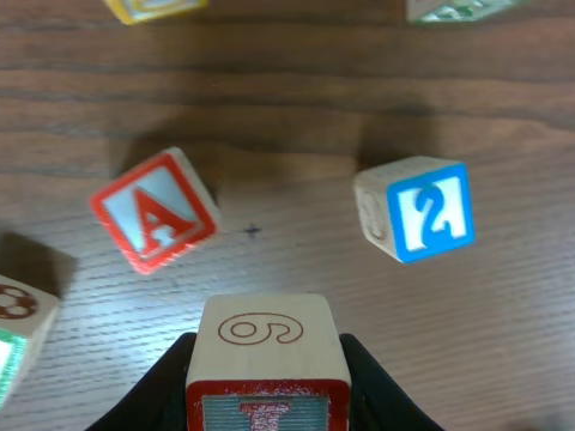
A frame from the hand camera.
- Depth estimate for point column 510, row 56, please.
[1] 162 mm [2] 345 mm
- 1
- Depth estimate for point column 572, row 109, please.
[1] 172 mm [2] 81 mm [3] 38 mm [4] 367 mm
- 1
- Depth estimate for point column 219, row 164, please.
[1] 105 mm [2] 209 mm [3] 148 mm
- 3
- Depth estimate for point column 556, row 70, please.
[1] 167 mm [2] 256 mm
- 1
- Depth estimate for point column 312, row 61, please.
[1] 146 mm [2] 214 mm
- 1
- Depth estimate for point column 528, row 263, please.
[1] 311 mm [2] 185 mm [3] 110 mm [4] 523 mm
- 2
